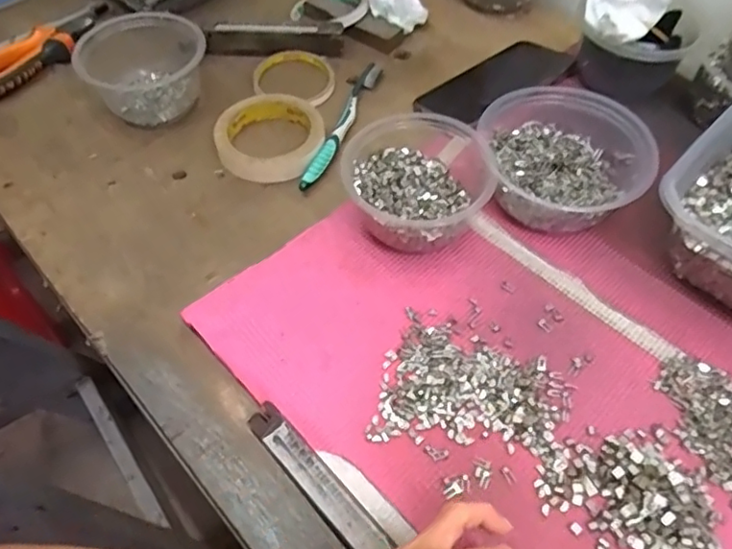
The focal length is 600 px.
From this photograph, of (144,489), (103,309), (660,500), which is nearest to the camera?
(660,500)

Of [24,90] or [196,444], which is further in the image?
[24,90]

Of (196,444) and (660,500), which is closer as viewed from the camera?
(660,500)

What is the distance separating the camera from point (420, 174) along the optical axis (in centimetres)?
48.1

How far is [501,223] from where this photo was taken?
0.491 m

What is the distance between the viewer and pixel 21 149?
54.5cm

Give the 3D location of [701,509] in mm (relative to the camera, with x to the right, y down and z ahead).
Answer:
(200, 140, 357)

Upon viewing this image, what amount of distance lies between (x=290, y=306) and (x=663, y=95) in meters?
0.415

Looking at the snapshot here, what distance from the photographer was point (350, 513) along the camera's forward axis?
35.1 cm

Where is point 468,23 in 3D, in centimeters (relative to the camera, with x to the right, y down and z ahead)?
(11.7, -28.7, 68.5)

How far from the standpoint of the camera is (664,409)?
0.397 metres

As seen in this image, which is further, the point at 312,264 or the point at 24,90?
the point at 24,90

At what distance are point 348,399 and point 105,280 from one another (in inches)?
8.64

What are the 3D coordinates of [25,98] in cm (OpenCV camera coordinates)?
(-34.0, -17.6, 59.9)

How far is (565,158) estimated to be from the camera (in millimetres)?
508

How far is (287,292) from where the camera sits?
0.454 m

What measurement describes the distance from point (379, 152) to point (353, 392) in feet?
0.638

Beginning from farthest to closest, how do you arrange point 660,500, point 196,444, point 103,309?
point 103,309 > point 196,444 > point 660,500

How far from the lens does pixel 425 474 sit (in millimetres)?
372

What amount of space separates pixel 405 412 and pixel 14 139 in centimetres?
44.6

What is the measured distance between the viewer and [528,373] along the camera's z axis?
0.411 meters

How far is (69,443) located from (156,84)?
31.41 inches

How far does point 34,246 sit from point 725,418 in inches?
20.67
